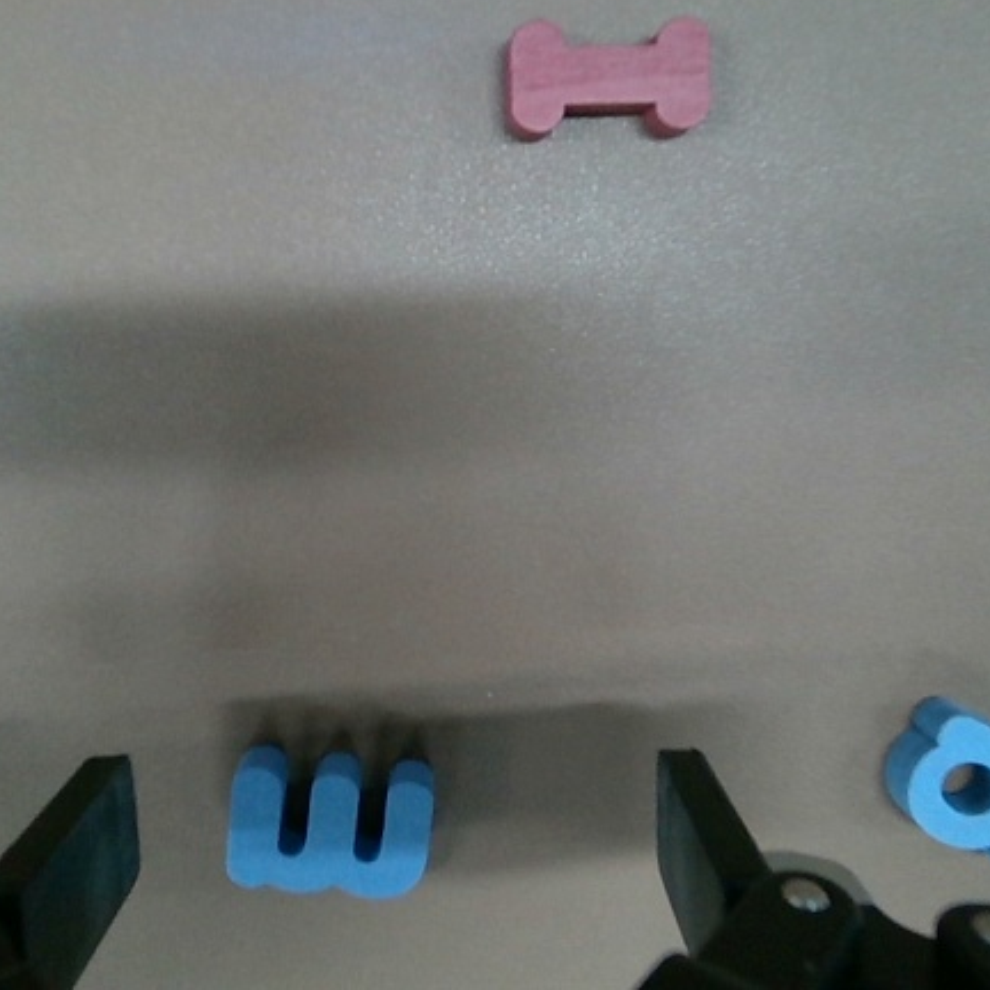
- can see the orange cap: No
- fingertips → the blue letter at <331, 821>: 0.6 inches
